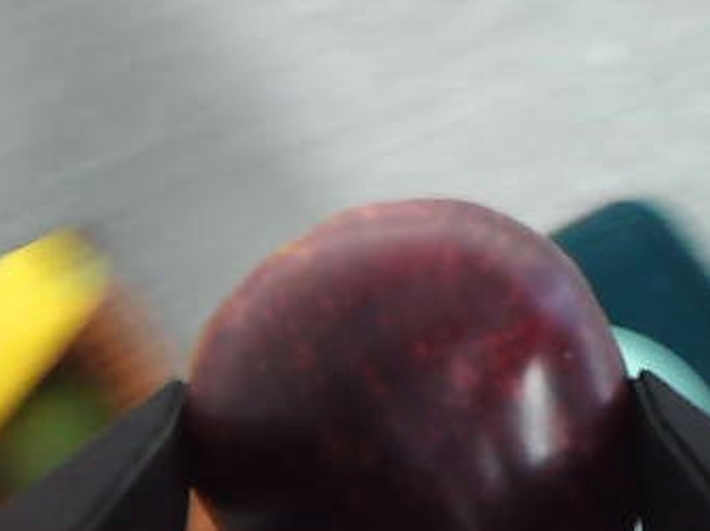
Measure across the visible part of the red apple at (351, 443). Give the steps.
Physical size ≈ 4.9 cm
Opposite edges: (192, 453), (629, 427)
Size in pixels = √((629 − 192)² + (453 − 427)²) = 438 px
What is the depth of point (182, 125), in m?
0.522
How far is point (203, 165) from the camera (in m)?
0.512
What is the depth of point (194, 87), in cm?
53.4
